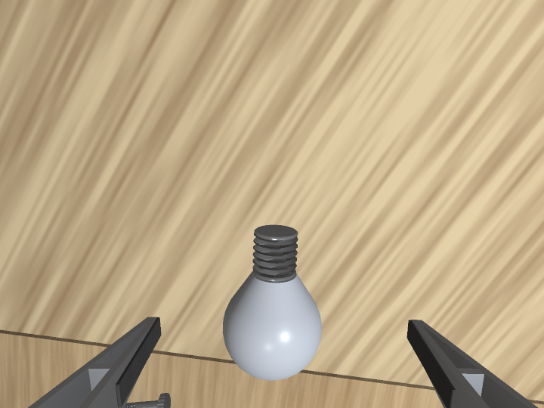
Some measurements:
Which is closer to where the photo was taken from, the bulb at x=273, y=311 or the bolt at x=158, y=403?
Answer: The bulb
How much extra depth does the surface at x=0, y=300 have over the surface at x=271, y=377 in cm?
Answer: 3.6 centimetres
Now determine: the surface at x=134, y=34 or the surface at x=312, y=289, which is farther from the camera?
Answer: The surface at x=312, y=289
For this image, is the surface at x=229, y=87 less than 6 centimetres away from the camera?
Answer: No
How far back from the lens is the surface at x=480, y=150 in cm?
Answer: 14.6 centimetres
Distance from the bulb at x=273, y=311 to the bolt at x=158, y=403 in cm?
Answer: 8.3 centimetres
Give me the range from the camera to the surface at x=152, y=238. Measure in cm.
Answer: 15.8 centimetres
